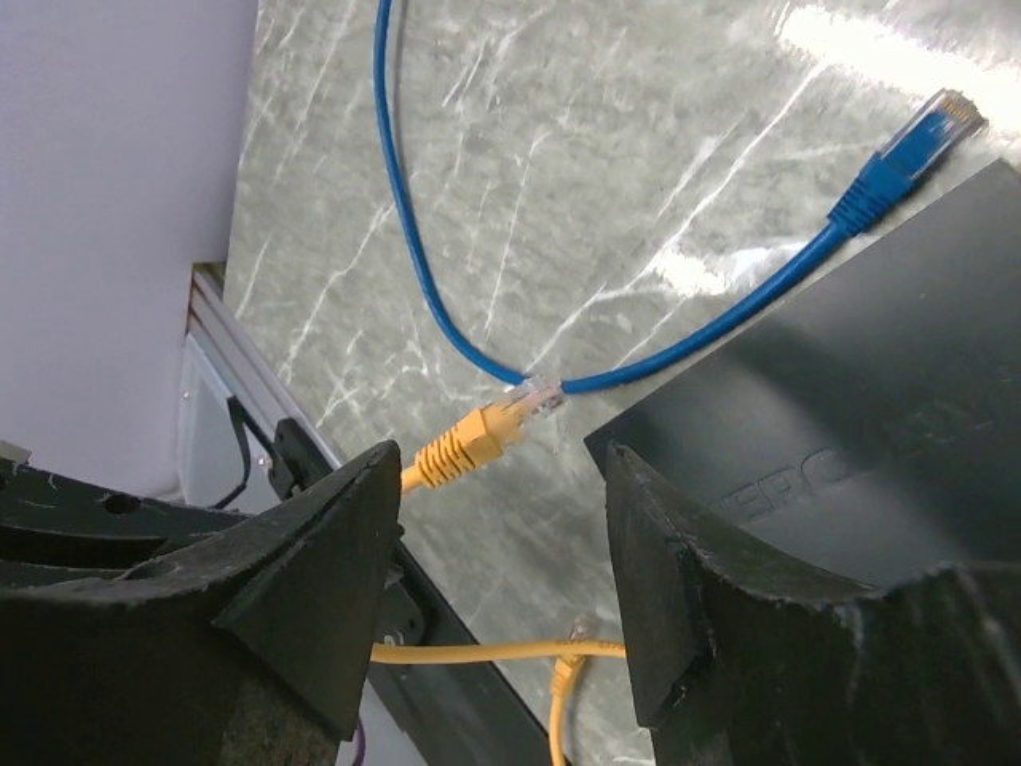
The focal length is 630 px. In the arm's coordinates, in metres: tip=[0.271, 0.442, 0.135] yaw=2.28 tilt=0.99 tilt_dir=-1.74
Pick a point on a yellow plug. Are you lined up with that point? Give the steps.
Yellow plug: pixel (490, 426)
Going straight down, the gripper lands at: (700, 399)
Gap right in the picture ≈ -0.010 m
Gap up in the picture ≈ 0.006 m (measured in the arm's xy plane; from this camera angle, the point appears below the landing spot)
Picture right, in the arm's axes = (cos(yaw), sin(yaw)) = (cos(2.28), sin(2.28)) = (-0.651, 0.759)
Picture up, in the arm's axes = (-sin(yaw), cos(yaw)) = (-0.759, -0.651)
Move = gap right · picture right + gap up · picture up = -0.010 · (-0.651, 0.759) + 0.006 · (-0.759, -0.651) = (0.002, -0.011) m
Target = tip + move = (0.271, 0.442) + (0.002, -0.011) = (0.273, 0.431) m
Distance to move = √(0.002² + (-0.011)²) = 0.011 m
Lined up (within 0.02 m)? 0.011 < 0.02, so yes
